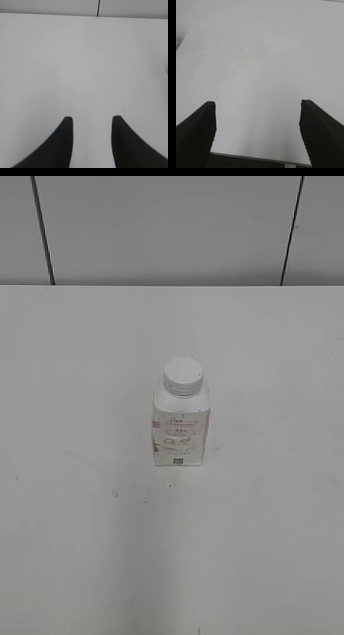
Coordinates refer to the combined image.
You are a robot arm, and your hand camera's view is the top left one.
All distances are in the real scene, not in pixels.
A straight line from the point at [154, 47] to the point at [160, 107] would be 10 inches long.
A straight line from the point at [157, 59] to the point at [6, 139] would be 18 inches long.
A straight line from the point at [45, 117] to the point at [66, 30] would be 13 inches long.
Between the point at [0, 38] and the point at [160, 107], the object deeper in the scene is the point at [0, 38].
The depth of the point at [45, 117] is 15 inches.
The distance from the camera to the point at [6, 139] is 14 inches.
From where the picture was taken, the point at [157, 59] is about 21 inches away.
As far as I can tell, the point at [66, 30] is 24 inches from the camera.
